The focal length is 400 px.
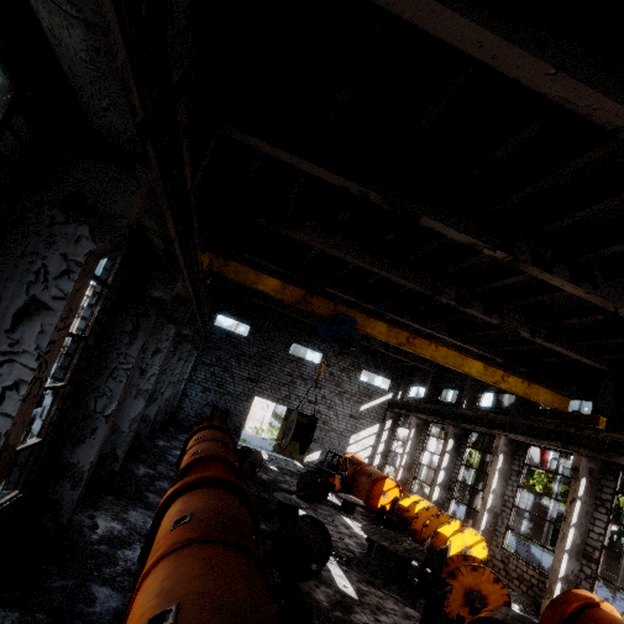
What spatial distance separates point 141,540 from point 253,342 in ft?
72.8

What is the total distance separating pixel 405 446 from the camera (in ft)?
93.0

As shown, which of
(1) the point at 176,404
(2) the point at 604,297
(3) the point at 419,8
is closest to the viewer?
(3) the point at 419,8

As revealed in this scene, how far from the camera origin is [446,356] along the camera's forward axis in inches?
650

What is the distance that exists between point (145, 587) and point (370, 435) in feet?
95.1

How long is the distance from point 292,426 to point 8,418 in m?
11.3

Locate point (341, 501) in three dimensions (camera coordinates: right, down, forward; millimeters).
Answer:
(1734, 11215, 22686)

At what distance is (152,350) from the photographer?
489 inches

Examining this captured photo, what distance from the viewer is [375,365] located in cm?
3355

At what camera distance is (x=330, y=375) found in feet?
107

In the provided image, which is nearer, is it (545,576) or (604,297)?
(604,297)

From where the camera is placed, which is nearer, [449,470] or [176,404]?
[449,470]

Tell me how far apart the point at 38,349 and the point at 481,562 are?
13952mm

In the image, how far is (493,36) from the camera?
5.74 m

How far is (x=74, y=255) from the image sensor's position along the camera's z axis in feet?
13.1

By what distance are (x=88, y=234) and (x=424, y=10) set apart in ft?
17.3

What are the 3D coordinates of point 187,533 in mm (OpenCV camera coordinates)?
(-2093, 3721, 6274)

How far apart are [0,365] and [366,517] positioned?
21.4m

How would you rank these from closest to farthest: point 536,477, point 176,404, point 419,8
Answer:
point 419,8
point 176,404
point 536,477

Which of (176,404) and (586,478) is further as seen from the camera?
(176,404)

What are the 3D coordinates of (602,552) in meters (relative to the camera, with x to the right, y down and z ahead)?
(10.70, 8.94, 14.56)

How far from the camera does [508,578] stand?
57.3 feet

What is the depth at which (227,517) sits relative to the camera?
7135 millimetres
